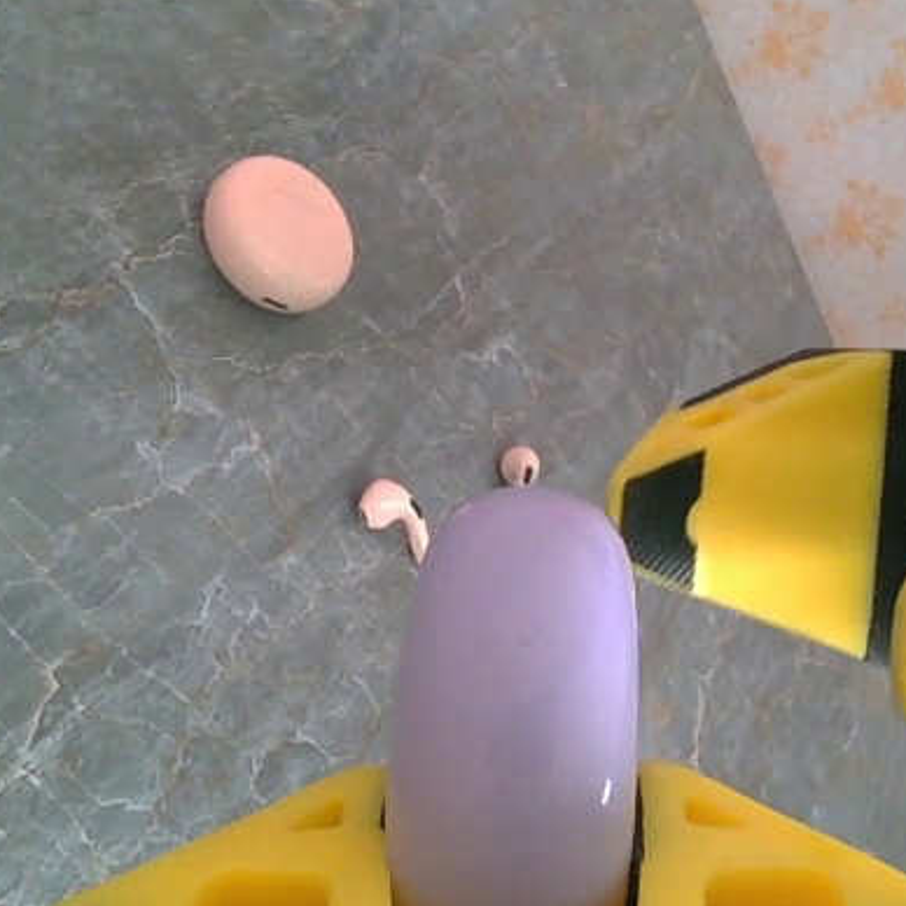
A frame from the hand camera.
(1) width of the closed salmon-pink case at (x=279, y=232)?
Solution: 4.9 cm
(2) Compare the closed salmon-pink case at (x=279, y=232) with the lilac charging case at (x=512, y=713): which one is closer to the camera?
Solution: the lilac charging case
